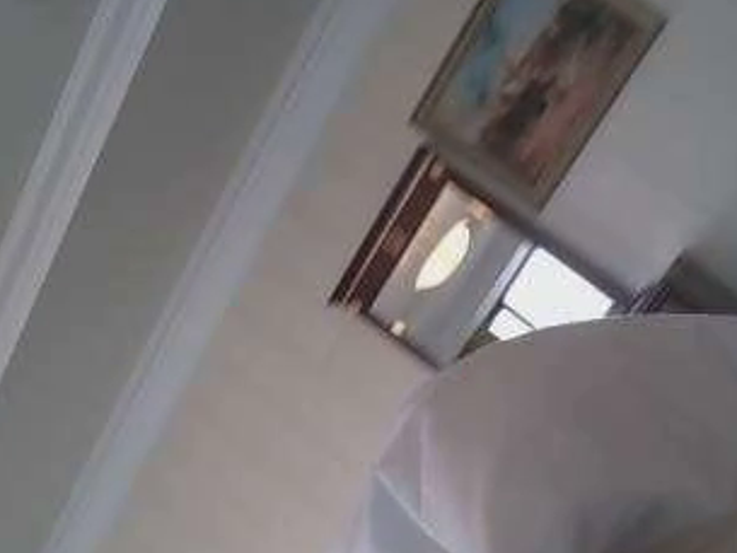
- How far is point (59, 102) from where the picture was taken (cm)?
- 285.7 centimetres, roughly.
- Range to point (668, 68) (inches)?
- I'd estimate 123.2 inches.
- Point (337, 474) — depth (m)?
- It's about 3.883 metres away.
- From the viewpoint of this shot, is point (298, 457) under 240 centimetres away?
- no
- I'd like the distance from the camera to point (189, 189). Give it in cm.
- Its depth is about 352.5 centimetres.
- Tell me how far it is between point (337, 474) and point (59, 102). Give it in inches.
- It's about 71.2 inches.
